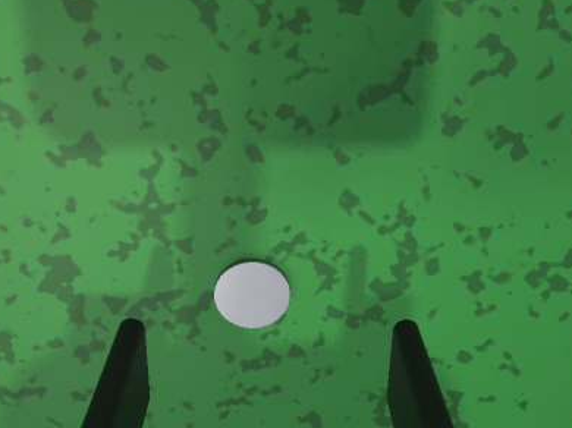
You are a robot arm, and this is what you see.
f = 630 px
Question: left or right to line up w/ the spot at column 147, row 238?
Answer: left

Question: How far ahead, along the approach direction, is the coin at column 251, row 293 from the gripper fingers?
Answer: 4.8 cm

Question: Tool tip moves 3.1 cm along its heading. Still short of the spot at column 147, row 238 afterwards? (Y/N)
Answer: Y

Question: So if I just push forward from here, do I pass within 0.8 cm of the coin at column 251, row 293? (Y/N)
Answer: N

